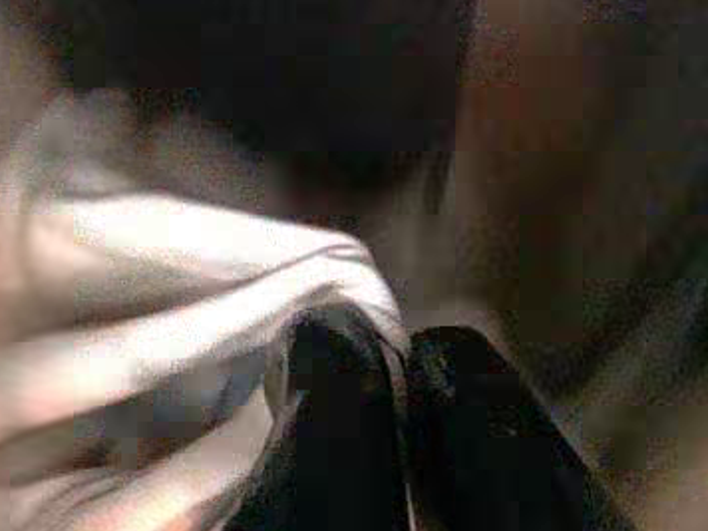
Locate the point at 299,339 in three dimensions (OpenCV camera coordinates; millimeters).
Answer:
(-6, 8, 86)

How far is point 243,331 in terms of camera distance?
0.108 metres

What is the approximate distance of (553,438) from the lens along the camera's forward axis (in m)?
0.070

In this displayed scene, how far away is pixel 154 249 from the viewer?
0.116 m

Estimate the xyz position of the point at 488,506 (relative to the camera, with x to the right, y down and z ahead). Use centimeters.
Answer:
(1.1, 1.9, 6.3)

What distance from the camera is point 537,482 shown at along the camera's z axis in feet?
0.208

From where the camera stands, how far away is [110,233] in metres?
0.120

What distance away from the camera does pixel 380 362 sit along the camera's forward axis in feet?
0.280

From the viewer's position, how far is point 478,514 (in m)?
0.063

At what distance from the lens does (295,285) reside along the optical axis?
0.340ft

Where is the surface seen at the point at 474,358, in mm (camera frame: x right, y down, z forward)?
(12, 9, 80)

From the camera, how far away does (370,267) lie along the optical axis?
10.1 centimetres
